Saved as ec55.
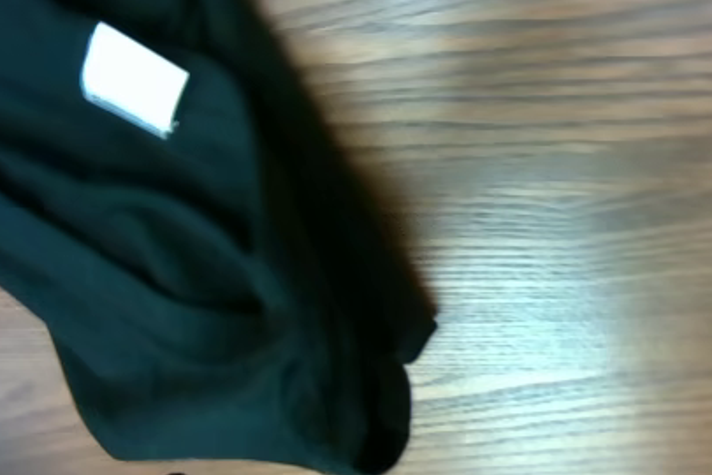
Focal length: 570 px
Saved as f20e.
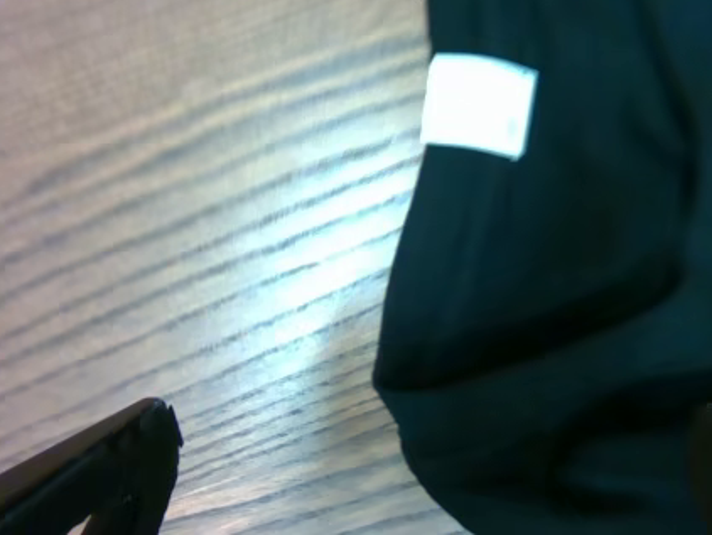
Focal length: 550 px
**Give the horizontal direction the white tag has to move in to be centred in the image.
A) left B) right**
A) left

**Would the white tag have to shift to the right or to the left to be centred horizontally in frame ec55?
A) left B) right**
B) right

